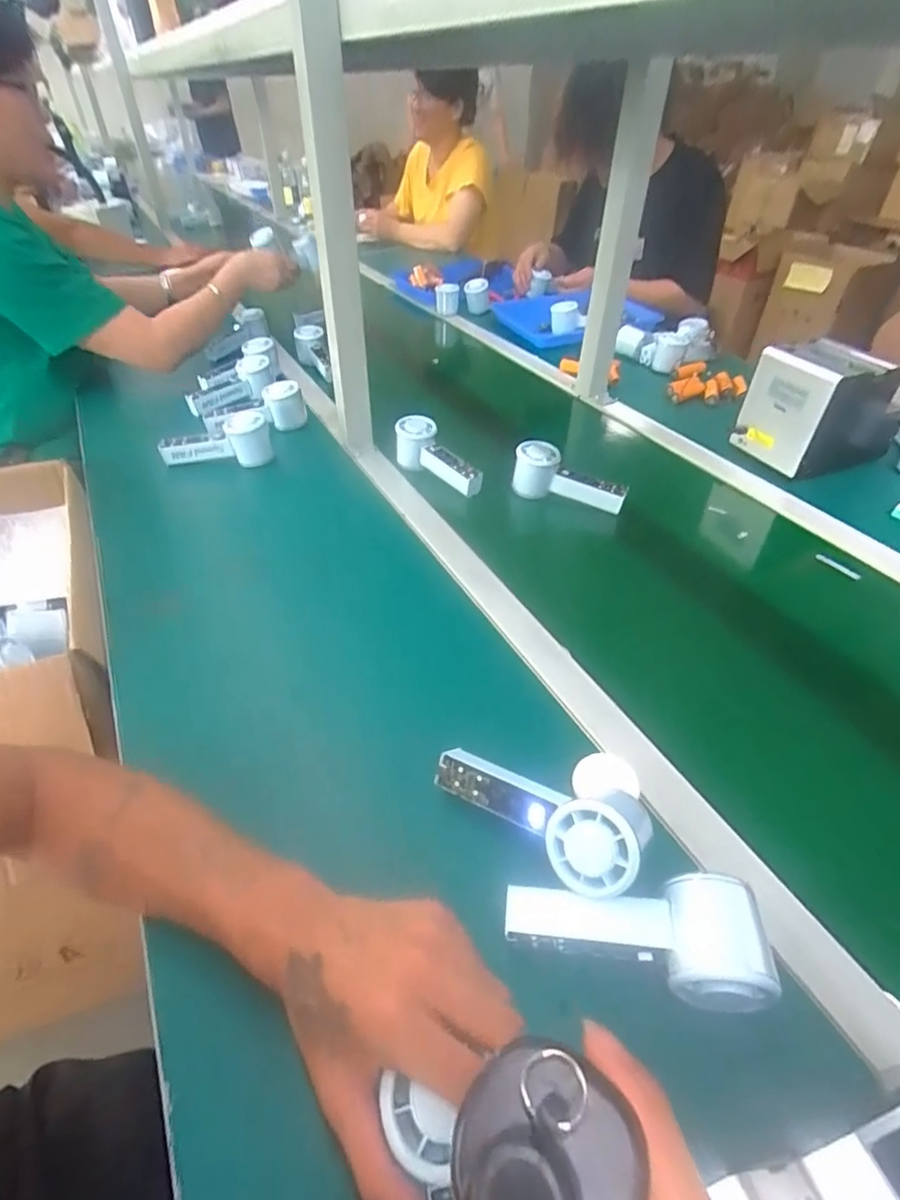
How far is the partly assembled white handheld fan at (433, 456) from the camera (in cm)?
79.7
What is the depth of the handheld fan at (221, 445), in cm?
81.8
